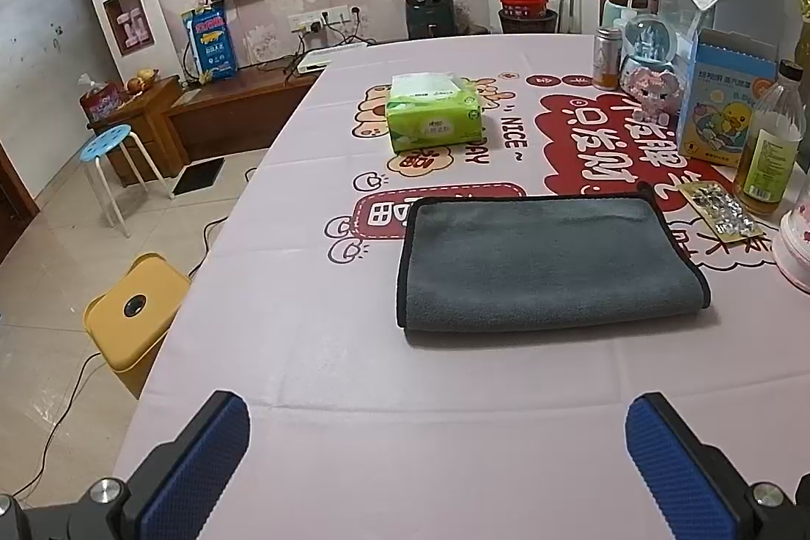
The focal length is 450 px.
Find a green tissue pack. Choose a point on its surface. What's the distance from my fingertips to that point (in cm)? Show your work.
Where the fingertips would meet: pixel (432, 386), depth ≈ 13.1 cm
Green tissue pack: pixel (433, 122), depth ≈ 61.5 cm
Ahead = object depth − fingertip depth = 61.5 − 13.1 = 48.4 cm
Right of the fingertips ≈ 0.0 cm
Down from the fingertips ≈ -24.0 cm
Straight-line distance = √(ahead² + right² + down²) = √(48.4² + 0.0² + (-24.0)²) = 54.0 cm
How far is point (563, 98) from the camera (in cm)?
72.3
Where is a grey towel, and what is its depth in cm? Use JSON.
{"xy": [548, 261], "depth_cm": 44.5}
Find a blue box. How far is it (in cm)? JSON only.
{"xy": [725, 102], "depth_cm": 48.9}
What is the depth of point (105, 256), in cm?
185.1
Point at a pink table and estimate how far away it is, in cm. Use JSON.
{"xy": [435, 475], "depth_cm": 32.1}
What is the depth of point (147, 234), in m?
1.914
